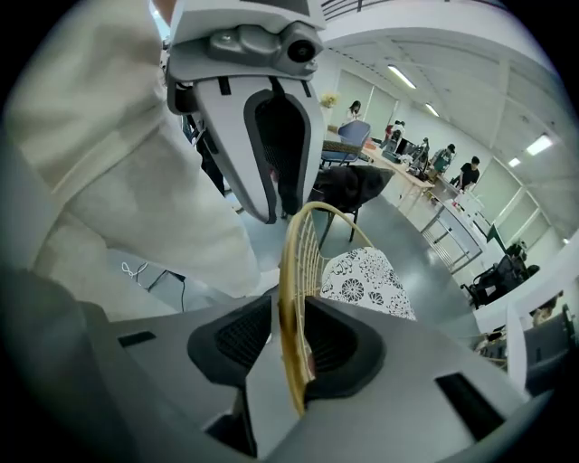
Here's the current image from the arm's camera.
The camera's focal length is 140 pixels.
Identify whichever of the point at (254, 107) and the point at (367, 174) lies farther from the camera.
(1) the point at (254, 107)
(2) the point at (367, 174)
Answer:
(2)
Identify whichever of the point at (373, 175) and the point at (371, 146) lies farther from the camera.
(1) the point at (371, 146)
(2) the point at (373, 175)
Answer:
(1)
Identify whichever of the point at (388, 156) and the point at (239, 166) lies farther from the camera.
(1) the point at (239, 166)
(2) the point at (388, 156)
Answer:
(2)
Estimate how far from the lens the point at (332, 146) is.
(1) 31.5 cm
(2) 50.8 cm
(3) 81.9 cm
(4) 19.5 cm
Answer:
(3)
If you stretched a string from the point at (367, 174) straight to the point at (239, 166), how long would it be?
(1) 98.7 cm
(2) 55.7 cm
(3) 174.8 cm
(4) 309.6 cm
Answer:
(2)
